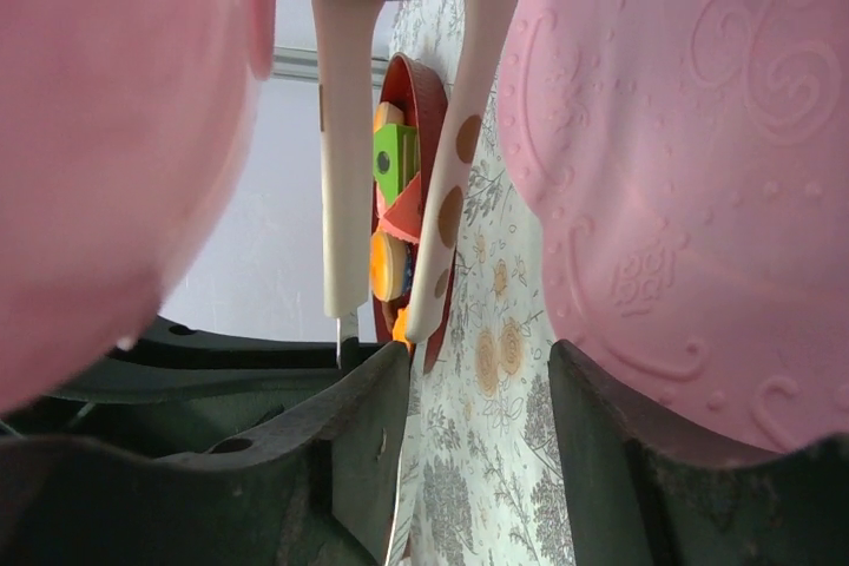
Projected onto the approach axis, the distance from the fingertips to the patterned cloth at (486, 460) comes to three centimetres.
